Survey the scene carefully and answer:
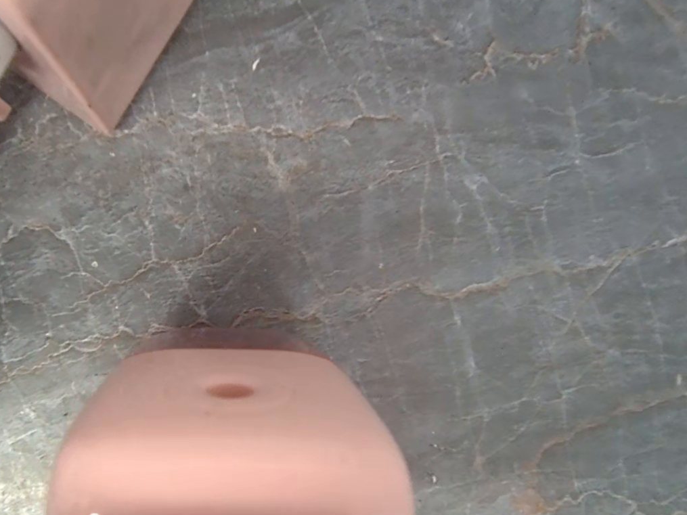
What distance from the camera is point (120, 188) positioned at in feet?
0.430

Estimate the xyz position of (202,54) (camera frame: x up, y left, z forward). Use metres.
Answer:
(0.059, 0.044, 0.140)

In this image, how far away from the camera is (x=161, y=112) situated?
0.136 m

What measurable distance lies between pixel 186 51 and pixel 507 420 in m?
0.153

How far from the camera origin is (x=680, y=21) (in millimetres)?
189

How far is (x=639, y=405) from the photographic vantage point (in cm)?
18.2

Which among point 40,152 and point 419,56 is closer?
point 40,152

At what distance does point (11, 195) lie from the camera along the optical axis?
121mm

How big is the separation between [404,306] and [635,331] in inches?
3.15

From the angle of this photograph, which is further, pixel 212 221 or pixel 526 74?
pixel 526 74

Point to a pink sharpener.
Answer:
(229, 510)

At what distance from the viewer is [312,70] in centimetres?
15.1

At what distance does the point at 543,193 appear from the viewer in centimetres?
17.3

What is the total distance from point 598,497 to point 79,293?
0.607 feet

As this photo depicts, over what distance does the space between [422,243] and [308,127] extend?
0.167 feet

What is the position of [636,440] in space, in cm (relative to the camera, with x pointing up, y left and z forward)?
(-5.9, -9.5, 18.1)

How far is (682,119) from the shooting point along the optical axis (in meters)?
0.189

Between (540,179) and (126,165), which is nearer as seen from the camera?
(126,165)
